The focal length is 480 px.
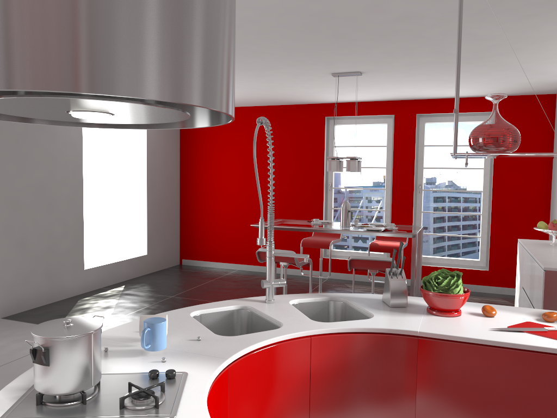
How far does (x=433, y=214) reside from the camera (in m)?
6.78

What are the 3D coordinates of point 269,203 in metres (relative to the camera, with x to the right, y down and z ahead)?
(-0.05, -0.03, 2.43)

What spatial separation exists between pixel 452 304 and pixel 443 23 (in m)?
2.11

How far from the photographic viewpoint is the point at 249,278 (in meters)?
7.11

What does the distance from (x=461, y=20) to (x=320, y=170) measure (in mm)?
4844

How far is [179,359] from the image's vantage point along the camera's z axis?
168 centimetres

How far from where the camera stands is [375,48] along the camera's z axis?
404 centimetres

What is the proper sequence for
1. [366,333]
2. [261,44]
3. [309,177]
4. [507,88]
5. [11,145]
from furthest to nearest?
[309,177]
[507,88]
[11,145]
[261,44]
[366,333]

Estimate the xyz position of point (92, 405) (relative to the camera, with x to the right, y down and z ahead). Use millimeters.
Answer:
(-511, 540, 1328)

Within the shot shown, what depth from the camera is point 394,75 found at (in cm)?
510

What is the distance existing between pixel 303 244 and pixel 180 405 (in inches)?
184

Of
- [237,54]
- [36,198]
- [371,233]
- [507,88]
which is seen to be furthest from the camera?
[507,88]

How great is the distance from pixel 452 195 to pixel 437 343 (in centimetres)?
504

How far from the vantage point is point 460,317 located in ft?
7.34

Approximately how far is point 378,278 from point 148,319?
5.60 metres

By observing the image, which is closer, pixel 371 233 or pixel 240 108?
pixel 371 233

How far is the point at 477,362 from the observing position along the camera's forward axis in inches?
76.8

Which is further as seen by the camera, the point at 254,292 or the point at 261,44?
the point at 254,292

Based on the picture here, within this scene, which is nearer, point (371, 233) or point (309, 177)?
point (371, 233)

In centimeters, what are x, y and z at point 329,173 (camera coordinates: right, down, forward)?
(77, -53, 727)

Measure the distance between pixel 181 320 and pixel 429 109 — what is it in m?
5.45

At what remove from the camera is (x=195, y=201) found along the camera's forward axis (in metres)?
8.01

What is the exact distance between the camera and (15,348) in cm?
418
